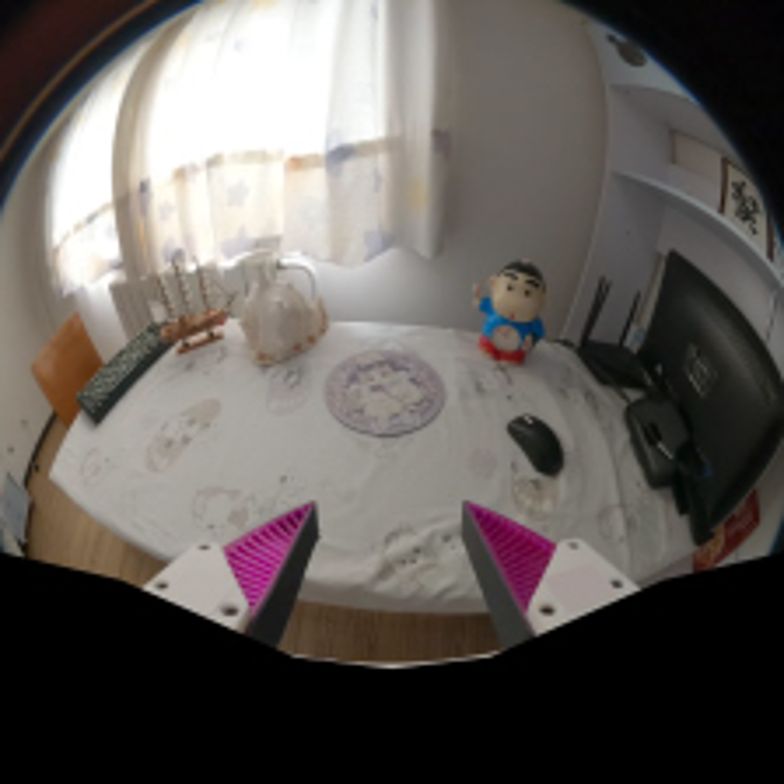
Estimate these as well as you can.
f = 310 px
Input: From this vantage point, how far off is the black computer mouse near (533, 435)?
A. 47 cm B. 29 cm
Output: A. 47 cm
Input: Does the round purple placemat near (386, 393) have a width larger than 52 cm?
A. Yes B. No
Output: B. No
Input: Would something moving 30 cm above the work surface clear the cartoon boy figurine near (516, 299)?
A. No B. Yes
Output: B. Yes
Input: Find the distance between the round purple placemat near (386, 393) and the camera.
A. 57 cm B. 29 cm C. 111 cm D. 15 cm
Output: A. 57 cm
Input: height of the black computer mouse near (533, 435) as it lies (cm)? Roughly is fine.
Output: 3 cm
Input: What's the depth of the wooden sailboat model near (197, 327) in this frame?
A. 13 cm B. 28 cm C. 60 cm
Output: C. 60 cm
